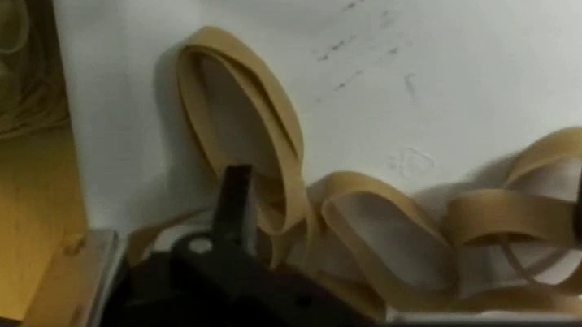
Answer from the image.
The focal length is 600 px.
Looking at this photo, would you say the white upturned box located at column 492, row 10 is nearer to the camera than pixel column 88, row 118? (yes/no) Answer: Yes.
Is it more than 40 centimeters from the camera to pixel column 154, row 114? (yes/no) Answer: No.
please estimate depth for pixel column 507, row 34
Answer in cm. No need to be exact. Answer: Maybe 16 centimeters.
is pixel column 119, row 72 closer than 10 centimeters to the camera
(yes/no) Answer: No.
What's the depth to pixel column 566, row 276? Answer in cm. No need to be exact. Answer: It's roughly 17 centimeters from the lens.
So how much further back is pixel column 8, row 299 than pixel column 158, row 105, then? Answer in cm. No need to be exact. Answer: I'd say 26 centimeters.
how far the white upturned box located at column 492, row 10 from pixel column 119, row 72
Answer in cm. No need to be exact. Answer: About 11 centimeters.
